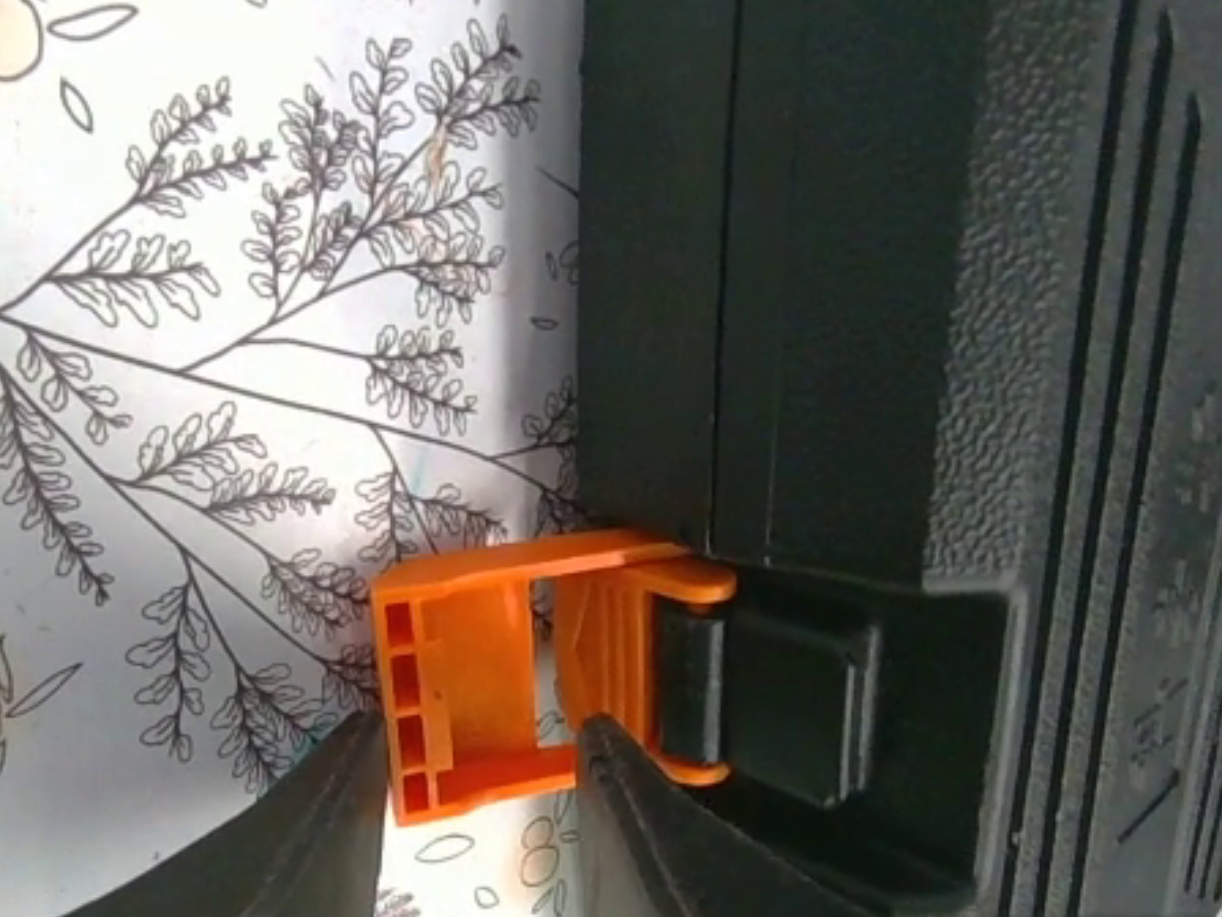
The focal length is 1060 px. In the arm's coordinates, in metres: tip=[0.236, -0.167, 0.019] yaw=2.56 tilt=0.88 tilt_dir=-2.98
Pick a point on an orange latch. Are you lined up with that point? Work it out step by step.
Orange latch: at (473, 683)
Where the gripper would land if it went straight down: (469, 730)
Offset right in the picture ≈ 0.001 m
Offset up in the picture ≈ 0.006 m
Picture right, in the arm's axes = (cos(yaw), sin(yaw)) = (cos(2.56), sin(2.56)) = (-0.836, 0.549)
Picture up, in the arm's axes = (-sin(yaw), cos(yaw)) = (-0.549, -0.836)
Move = offset right × picture right + offset up × picture up = 0.001 × (-0.836, 0.549) + 0.006 × (-0.549, -0.836) = (-0.004, -0.004) m
New position = tip + move = (0.236, -0.167) + (-0.004, -0.004) = (0.232, -0.171) m
Length of the move = √((-0.004)² + (-0.004)²) = 0.006 m
Lined up (within 0.02 m)? 0.006 < 0.02, so yes
